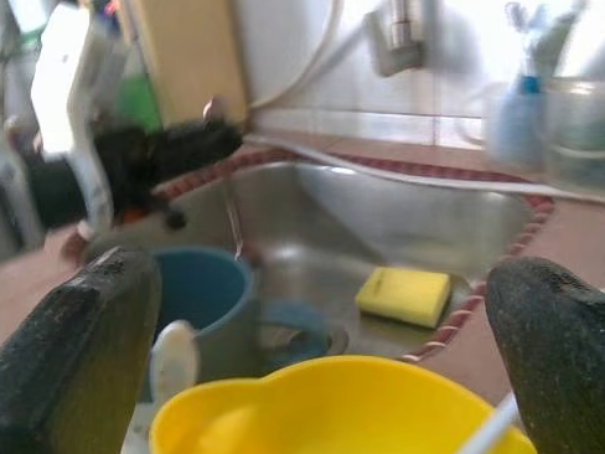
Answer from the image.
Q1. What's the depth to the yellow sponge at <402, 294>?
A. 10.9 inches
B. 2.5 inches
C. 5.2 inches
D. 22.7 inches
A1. D

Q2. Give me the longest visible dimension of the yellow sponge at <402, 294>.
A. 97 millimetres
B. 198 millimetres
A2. A

